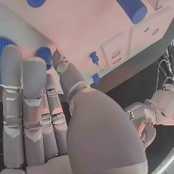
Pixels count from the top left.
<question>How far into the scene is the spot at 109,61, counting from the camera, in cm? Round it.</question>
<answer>24 centimetres</answer>
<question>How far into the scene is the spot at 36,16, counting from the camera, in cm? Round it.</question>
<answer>7 centimetres</answer>
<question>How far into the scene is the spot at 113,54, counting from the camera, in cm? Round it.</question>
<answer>22 centimetres</answer>
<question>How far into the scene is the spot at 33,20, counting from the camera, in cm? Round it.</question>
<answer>8 centimetres</answer>
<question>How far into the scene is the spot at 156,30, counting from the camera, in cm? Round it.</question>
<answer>19 centimetres</answer>
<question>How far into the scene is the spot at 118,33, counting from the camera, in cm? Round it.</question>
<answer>16 centimetres</answer>
